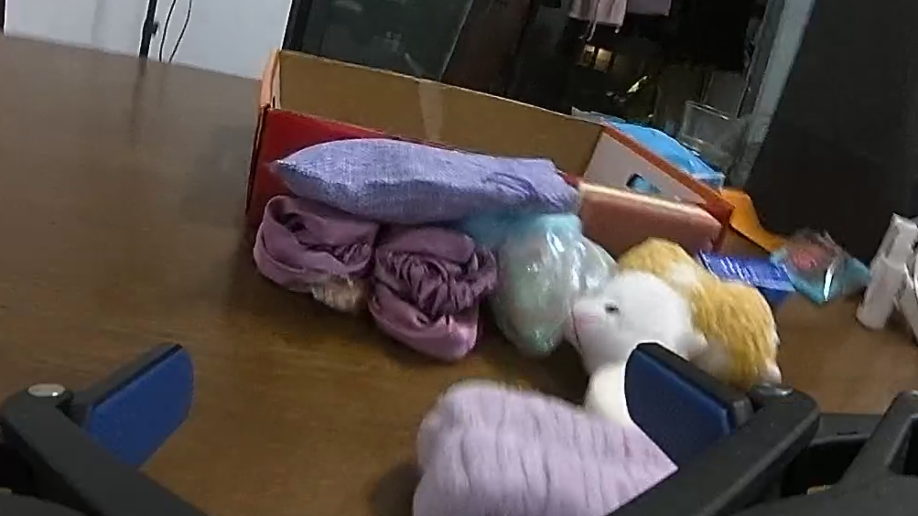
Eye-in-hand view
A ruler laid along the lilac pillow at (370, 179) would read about 141 mm.
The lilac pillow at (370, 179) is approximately 38 mm in width.
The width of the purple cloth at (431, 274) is 52 mm.
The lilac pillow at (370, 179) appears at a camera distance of 295 mm.
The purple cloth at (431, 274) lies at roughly 314 mm from the camera.
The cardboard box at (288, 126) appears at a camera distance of 375 mm.
